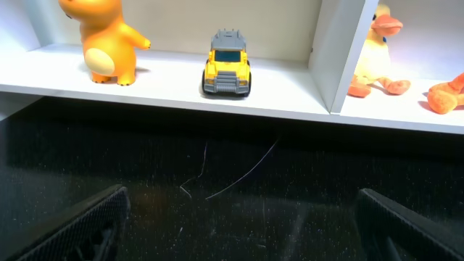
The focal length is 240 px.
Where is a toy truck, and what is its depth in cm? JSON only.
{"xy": [226, 72], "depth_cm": 28.6}
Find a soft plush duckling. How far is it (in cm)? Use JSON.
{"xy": [374, 64], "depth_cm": 33.2}
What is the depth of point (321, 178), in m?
0.33
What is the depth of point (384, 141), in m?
0.40
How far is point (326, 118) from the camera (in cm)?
29.5
